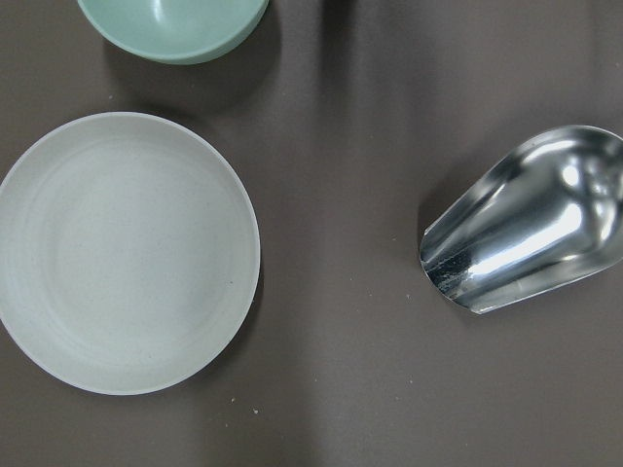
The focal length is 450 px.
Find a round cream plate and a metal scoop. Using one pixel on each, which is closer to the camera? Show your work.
Round cream plate: pixel (130, 237), depth ≈ 34.2 cm
Metal scoop: pixel (535, 228), depth ≈ 30.5 cm
Depths: 30.5 < 34.2
Closer: metal scoop
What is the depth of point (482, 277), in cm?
31.4
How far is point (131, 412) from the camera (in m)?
0.34
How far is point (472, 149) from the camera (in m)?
0.33
